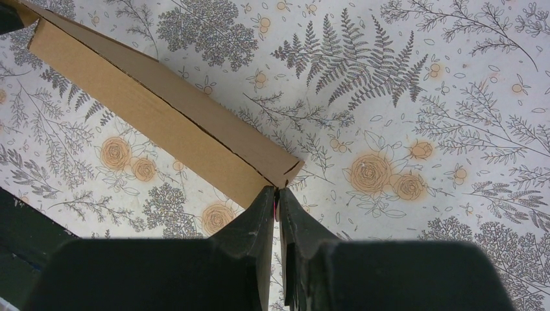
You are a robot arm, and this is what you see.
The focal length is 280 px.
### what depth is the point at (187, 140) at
That's 17.2 centimetres.

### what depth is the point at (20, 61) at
That's 34.3 centimetres.

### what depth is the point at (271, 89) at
That's 30.3 centimetres.

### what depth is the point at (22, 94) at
That's 34.4 centimetres.

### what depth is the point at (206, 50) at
That's 31.1 centimetres.

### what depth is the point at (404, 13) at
That's 28.3 centimetres.

